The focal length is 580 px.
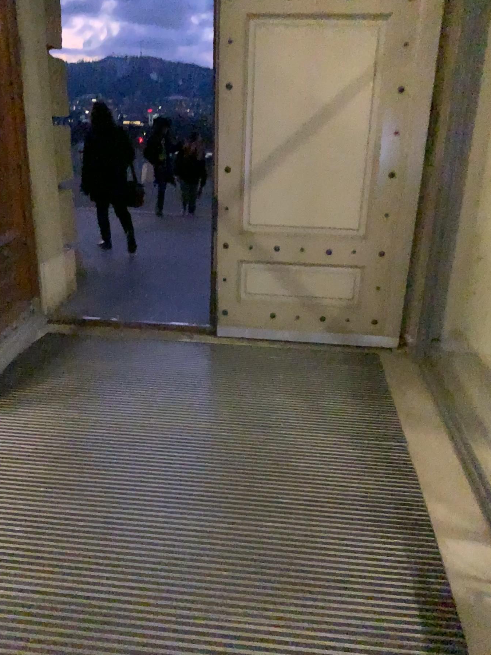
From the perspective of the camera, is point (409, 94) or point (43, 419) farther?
point (409, 94)

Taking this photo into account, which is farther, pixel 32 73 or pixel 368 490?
pixel 32 73

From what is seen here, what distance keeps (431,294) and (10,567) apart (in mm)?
3073

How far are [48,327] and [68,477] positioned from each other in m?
2.03

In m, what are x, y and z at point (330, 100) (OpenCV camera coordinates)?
(0.55, -1.49, 3.82)

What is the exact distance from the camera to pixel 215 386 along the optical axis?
363cm

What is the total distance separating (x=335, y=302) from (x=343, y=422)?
125 cm

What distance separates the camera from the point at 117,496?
8.37 feet

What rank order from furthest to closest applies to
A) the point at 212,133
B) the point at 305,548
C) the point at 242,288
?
the point at 242,288, the point at 212,133, the point at 305,548

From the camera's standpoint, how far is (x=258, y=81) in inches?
152

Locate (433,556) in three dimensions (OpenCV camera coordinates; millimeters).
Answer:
(725, 880, 2246)

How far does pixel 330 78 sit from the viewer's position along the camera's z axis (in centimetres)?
378

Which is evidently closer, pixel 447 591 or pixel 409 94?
pixel 447 591

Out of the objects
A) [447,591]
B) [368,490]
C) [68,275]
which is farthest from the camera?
[68,275]

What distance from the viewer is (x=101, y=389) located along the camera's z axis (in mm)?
3545

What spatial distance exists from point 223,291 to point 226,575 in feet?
8.27

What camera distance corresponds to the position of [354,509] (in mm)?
2508

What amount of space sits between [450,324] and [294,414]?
154 centimetres

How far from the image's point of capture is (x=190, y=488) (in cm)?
263

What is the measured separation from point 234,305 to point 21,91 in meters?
2.08

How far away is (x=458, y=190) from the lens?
152 inches

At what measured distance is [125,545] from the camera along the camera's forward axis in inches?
88.8

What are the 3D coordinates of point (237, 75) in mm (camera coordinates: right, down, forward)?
(-55, -1670, 3859)
